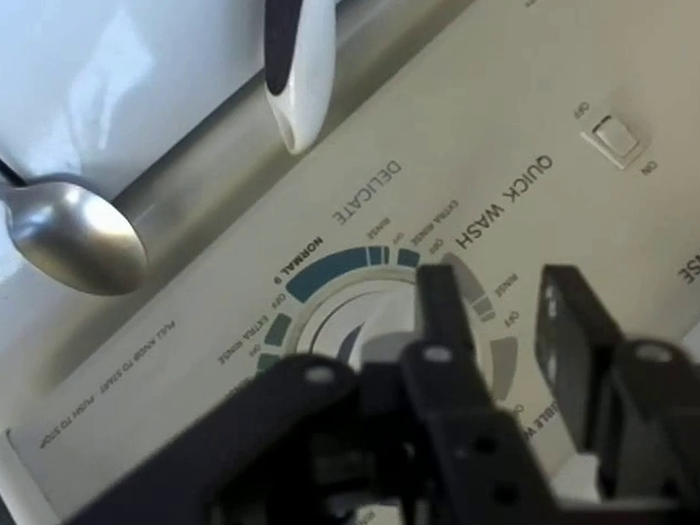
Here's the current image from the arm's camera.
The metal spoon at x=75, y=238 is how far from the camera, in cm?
~29.0 centimetres
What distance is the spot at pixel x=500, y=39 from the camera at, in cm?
~32.1 centimetres
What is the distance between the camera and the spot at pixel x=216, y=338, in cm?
~29.6 centimetres
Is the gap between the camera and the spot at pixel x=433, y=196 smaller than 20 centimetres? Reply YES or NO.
NO
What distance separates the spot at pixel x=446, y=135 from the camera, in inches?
~12.2 inches
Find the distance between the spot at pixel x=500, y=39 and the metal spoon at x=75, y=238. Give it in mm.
~180 millimetres
